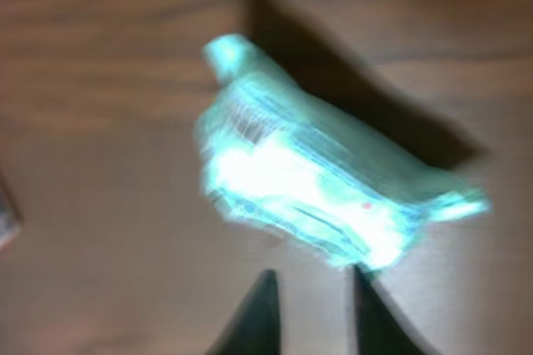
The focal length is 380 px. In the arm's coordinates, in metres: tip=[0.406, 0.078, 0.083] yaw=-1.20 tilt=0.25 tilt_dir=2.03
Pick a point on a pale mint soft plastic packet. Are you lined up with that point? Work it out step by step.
Pale mint soft plastic packet: at (310, 177)
Spot straight below the gripper: (341, 191)
Gap right in the picture: about -0.012 m
Gap up in the picture: about 0.005 m
Picture right, in the arm's axes = (cos(yaw), sin(yaw)) = (cos(-1.20), sin(-1.20)) = (0.362, -0.932)
Picture up, in the arm's axes = (-sin(yaw), cos(yaw)) = (0.932, 0.362)
Move = gap right * picture right + gap up * picture up = -0.012 * (0.362, -0.932) + 0.005 * (0.932, 0.362) = (0.000, 0.013) m
New position = tip + move = (0.406, 0.078) + (0.000, 0.013) = (0.406, 0.091) m
Distance to move = sqrt(0.000^2 + 0.013^2) = 0.013 m
Lined up (within 0.02 m)? 0.013 < 0.02, so yes
